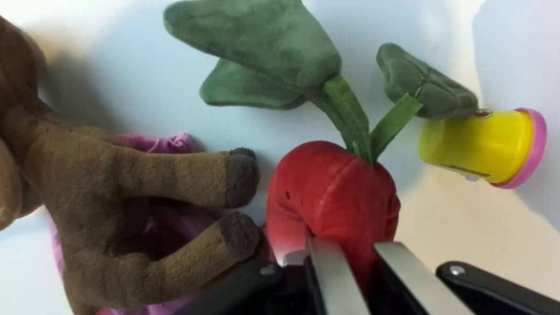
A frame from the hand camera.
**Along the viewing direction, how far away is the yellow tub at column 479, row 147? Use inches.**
About 9.1 inches from the camera.

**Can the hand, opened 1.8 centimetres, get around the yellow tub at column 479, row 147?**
nope

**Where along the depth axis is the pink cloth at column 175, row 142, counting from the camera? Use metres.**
Maybe 0.254 metres.

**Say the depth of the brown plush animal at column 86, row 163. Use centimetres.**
Roughly 20.2 centimetres.

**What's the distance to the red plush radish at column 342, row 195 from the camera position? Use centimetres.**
Around 12.8 centimetres.

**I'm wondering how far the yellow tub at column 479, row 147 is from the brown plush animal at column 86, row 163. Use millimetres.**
~224 millimetres

